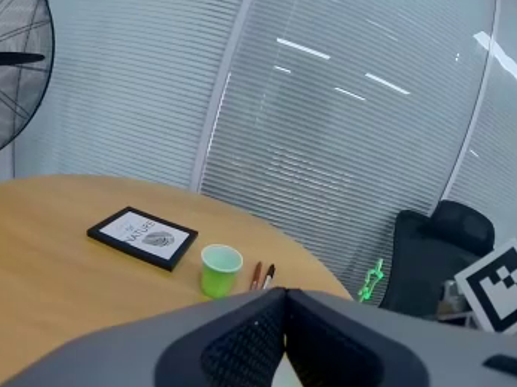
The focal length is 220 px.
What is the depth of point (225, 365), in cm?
6.3
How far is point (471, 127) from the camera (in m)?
0.856
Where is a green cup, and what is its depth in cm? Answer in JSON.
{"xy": [221, 261], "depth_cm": 38.7}
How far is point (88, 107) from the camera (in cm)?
75.6
